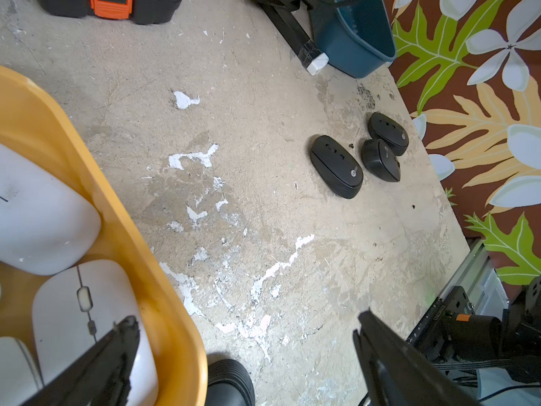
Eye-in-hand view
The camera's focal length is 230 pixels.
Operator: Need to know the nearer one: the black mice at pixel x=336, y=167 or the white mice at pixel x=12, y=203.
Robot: That's the white mice.
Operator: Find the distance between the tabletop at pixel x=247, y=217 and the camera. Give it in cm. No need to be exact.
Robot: That's 26 cm.
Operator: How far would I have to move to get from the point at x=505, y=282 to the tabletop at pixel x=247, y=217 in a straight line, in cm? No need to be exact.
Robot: Around 68 cm, point to point.
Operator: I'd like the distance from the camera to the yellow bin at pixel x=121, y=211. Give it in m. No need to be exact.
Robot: Around 0.13 m.
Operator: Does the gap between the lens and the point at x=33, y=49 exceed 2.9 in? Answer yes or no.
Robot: Yes
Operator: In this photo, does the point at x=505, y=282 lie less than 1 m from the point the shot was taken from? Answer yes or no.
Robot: Yes
